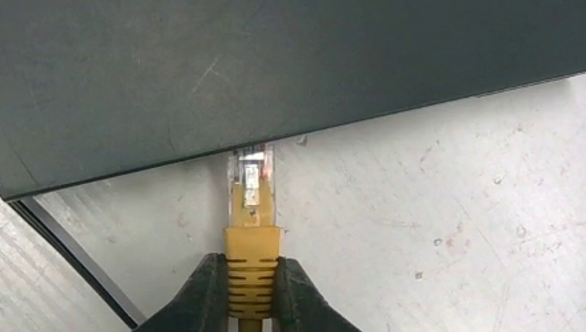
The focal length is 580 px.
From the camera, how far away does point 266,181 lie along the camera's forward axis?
0.447 feet

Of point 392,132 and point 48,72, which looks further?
point 392,132

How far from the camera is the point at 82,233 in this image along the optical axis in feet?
0.47

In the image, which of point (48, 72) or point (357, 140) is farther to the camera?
point (357, 140)

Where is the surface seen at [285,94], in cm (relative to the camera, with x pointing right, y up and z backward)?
(-0.2, 1.6, -13.0)

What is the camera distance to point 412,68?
0.14 m

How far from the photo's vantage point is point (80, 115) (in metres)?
0.12

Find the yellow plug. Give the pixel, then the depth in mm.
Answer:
(250, 214), 135 mm

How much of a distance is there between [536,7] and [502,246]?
0.07 meters

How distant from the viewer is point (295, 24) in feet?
0.43

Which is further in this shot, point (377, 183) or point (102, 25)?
point (377, 183)

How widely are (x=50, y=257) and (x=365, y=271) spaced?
0.08m

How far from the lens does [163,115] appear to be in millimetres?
123

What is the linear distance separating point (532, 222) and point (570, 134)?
29mm

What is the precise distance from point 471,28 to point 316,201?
0.06m

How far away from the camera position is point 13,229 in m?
0.14

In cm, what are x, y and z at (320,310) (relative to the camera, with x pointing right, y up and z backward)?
(0.5, -2.6, -10.2)

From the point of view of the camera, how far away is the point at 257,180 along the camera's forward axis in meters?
0.14
